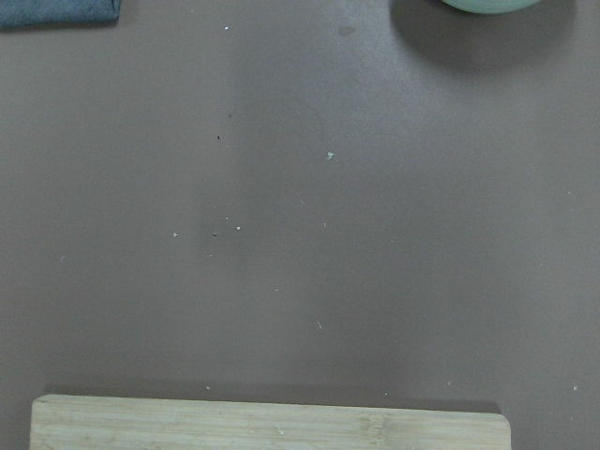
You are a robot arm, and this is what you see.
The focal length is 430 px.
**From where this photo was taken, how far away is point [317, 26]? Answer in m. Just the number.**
0.348

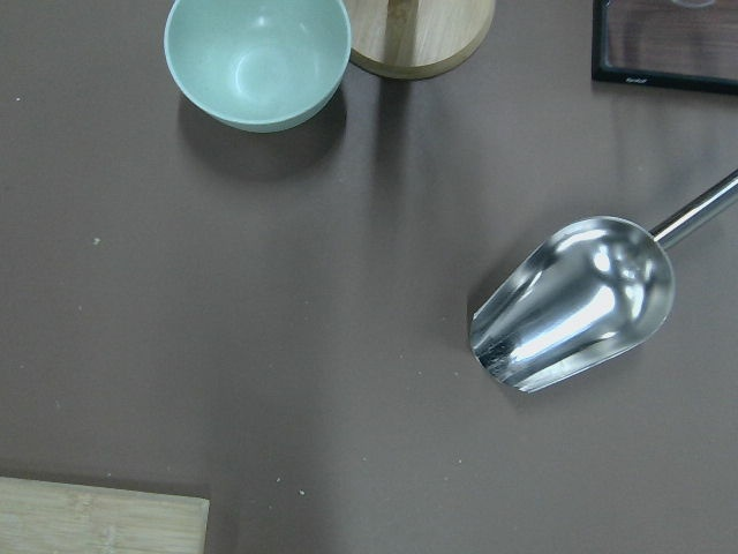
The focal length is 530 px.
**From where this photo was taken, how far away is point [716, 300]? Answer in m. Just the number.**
0.421

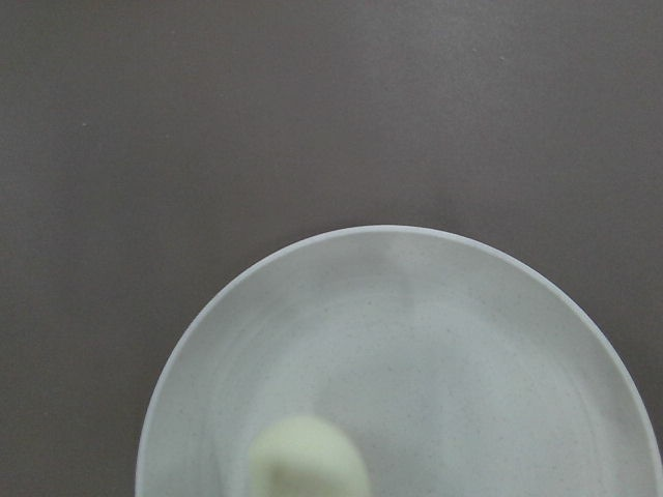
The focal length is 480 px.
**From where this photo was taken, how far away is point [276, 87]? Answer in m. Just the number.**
0.254

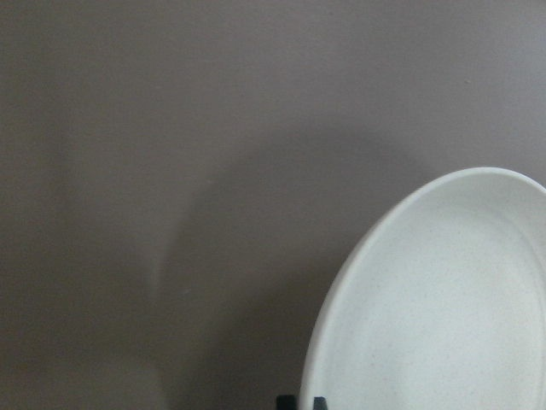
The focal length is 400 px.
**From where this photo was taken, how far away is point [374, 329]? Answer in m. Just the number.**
0.187

